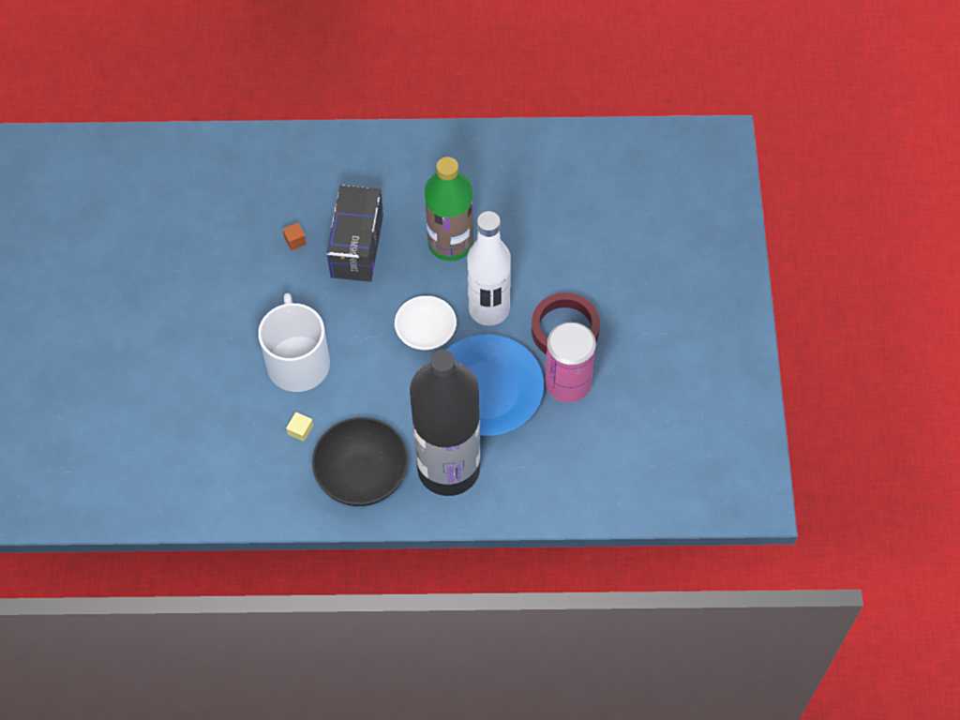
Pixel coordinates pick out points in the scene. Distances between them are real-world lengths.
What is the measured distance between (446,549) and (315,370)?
2.598 ft

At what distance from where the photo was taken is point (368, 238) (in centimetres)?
240.2

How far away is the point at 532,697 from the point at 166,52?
192.1 cm

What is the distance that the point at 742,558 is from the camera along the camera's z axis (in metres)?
3.017

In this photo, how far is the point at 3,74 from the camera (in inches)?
140.16

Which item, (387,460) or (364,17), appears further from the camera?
(364,17)

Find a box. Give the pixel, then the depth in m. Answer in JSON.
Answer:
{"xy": [355, 233], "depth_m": 2.406}

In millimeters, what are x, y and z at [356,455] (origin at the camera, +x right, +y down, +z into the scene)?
(-172, 133, 2310)

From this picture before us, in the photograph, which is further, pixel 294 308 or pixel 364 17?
pixel 364 17

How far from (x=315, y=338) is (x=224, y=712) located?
539 mm

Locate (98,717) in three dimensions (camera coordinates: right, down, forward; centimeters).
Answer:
(-52.3, 49.0, 227.3)

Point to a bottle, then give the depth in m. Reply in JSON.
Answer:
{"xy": [446, 425], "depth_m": 2.090}

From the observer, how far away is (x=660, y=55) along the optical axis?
3570 mm

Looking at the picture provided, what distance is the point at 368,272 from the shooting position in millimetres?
2425

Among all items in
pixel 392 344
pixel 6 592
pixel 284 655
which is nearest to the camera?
pixel 284 655

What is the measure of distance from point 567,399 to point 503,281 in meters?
0.190

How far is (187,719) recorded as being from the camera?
7.495 ft

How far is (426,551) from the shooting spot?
3.028 meters

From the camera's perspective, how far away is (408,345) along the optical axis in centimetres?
237.6
